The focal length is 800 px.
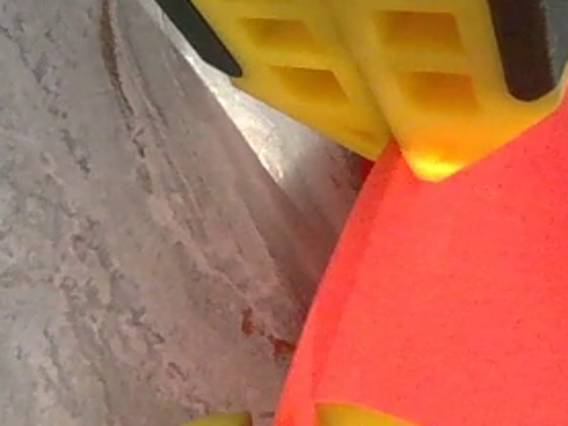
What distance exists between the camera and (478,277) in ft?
0.507

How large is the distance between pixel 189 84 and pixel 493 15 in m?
0.080

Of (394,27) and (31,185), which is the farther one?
(31,185)

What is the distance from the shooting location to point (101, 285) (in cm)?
13.6

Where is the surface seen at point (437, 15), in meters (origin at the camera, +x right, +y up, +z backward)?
(0.018, 0.023, -0.092)

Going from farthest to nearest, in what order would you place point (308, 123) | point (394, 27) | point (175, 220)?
point (175, 220)
point (308, 123)
point (394, 27)

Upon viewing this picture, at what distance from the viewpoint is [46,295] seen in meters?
0.131

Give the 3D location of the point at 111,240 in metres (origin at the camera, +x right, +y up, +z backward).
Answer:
(-0.030, -0.005, -0.139)

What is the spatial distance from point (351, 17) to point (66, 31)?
0.073m

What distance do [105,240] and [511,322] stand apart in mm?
78

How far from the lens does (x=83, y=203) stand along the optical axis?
5.44 inches

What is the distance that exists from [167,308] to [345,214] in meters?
0.041

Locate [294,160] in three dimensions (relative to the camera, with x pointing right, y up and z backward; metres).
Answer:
(0.002, 0.010, -0.158)

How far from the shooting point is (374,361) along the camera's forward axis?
14.4 centimetres

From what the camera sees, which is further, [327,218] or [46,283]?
[327,218]

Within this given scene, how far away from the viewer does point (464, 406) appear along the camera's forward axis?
14.8 cm

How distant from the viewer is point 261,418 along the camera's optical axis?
14.1cm

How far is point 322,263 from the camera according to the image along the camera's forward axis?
15.4cm

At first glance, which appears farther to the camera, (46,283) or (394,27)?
(46,283)

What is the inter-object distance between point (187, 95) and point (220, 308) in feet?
0.134

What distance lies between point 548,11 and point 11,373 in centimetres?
9.5

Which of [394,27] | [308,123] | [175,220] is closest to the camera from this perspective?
[394,27]

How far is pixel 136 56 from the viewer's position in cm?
15.0
